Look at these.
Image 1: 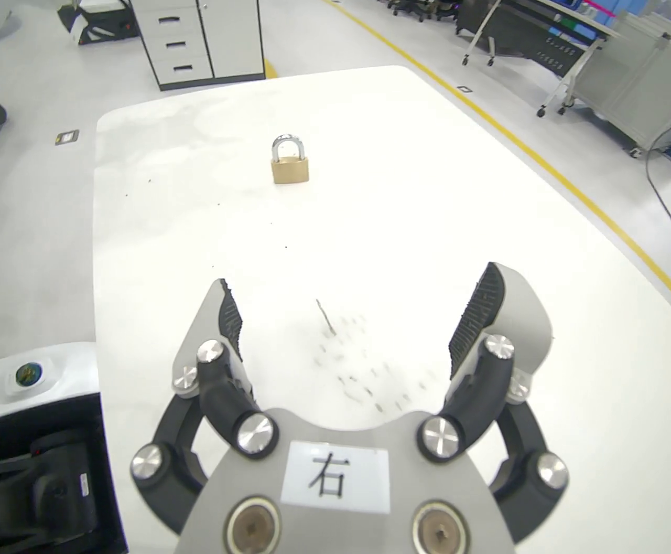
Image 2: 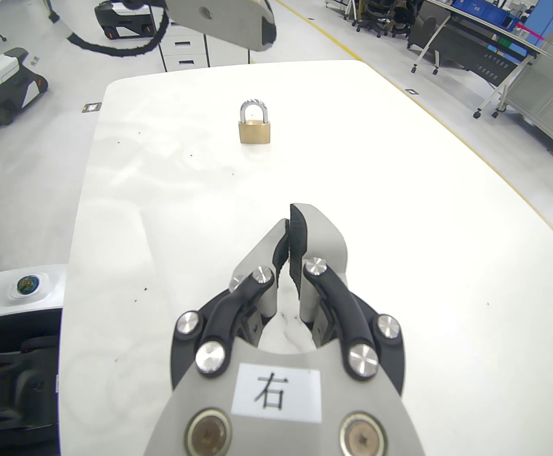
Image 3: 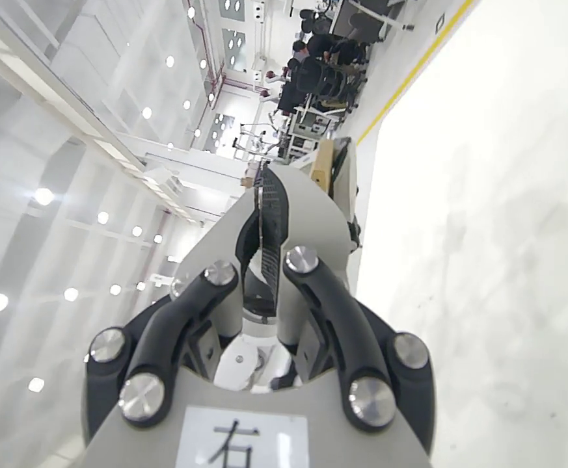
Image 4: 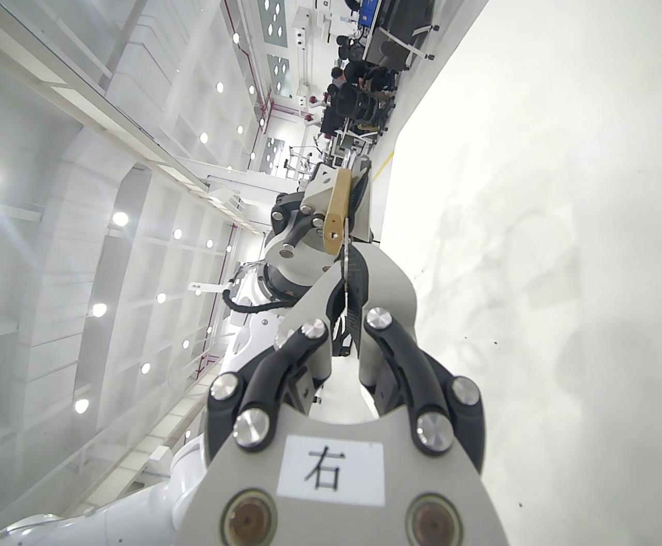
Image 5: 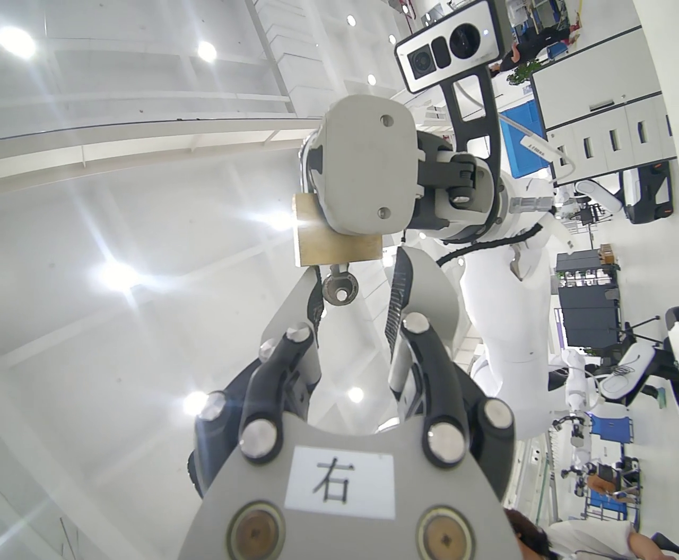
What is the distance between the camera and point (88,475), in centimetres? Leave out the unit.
204.2
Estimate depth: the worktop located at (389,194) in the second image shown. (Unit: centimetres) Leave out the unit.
26.7
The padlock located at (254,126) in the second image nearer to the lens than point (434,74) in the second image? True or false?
true
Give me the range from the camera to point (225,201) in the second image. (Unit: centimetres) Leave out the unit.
24.8
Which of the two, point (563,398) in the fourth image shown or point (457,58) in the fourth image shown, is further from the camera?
point (457,58) in the fourth image shown
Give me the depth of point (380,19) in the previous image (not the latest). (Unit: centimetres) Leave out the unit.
247.4
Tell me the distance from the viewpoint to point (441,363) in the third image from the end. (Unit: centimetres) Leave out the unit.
31.7
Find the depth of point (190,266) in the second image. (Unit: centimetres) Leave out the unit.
20.0
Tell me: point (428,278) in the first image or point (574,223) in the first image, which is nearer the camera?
point (428,278) in the first image
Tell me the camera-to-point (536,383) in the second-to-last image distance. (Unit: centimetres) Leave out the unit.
15.2
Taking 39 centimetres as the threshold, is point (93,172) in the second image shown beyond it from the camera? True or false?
false
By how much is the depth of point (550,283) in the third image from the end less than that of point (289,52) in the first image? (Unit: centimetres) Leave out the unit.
206.4
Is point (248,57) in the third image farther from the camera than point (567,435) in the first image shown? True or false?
true
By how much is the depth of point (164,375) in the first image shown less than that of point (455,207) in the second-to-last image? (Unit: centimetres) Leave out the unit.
9.3
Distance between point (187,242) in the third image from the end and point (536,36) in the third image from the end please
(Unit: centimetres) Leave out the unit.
718.6
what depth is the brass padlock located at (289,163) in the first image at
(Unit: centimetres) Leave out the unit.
30.7
